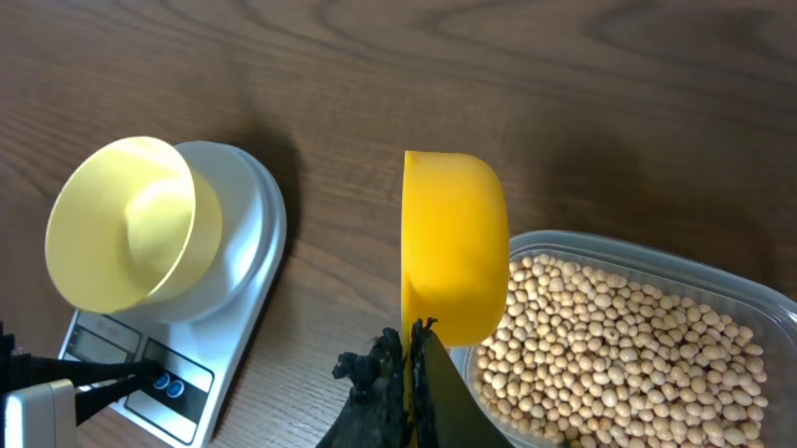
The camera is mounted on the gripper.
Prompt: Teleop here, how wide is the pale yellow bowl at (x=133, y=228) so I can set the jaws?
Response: About 4.6 inches.

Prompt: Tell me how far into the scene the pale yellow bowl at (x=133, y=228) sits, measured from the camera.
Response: About 12.2 inches.

